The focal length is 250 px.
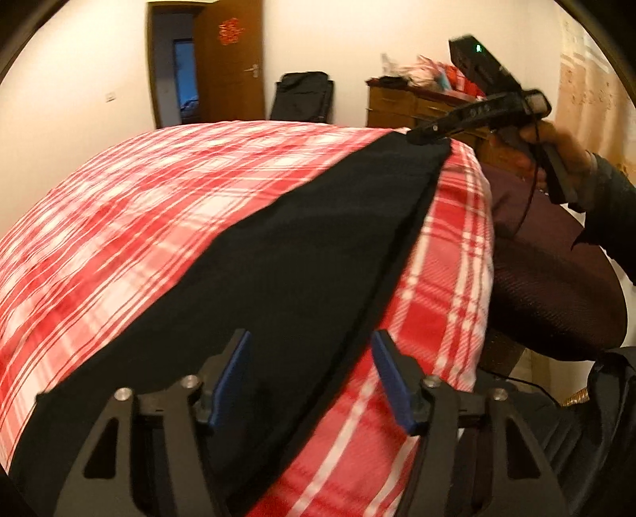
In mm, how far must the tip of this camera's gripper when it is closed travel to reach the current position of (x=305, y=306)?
30

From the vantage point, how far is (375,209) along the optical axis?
0.686 ft

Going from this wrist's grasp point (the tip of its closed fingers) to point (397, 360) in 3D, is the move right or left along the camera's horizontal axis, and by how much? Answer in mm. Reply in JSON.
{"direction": "right", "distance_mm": 35}

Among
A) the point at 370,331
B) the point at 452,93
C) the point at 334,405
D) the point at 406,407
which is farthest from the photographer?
the point at 452,93

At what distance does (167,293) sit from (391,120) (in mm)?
1494

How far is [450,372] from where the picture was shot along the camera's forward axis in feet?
0.41

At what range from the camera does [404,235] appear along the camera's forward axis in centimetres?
18.9

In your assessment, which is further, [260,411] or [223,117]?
[223,117]

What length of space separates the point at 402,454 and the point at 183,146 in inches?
29.32

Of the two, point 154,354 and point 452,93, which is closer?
point 154,354

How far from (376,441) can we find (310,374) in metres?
0.06

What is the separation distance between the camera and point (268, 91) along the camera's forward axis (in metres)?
1.86

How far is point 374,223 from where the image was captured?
0.20m

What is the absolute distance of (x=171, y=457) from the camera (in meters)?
0.04

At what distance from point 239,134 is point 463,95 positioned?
1.46 metres

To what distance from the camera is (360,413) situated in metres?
0.12

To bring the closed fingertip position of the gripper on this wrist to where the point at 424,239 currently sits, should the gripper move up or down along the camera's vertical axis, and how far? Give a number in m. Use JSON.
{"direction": "up", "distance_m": 0.061}

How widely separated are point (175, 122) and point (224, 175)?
379.2cm

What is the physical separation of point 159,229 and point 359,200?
0.23m

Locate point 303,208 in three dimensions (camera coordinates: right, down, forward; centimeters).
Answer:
(-0.6, -6.0, 22.7)

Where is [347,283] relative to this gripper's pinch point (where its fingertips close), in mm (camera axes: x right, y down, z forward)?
(26, -27, 35)

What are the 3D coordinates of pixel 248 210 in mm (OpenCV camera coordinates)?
(-66, -66, 249)

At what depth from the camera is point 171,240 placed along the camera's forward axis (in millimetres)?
233

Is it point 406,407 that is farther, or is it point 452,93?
point 452,93

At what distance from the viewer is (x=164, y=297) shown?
17.2cm

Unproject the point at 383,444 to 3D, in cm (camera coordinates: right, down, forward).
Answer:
(4.0, 9.5, 10.5)

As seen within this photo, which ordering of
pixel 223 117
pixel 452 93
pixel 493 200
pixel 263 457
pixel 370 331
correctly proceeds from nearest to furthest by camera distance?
pixel 263 457 → pixel 370 331 → pixel 493 200 → pixel 452 93 → pixel 223 117
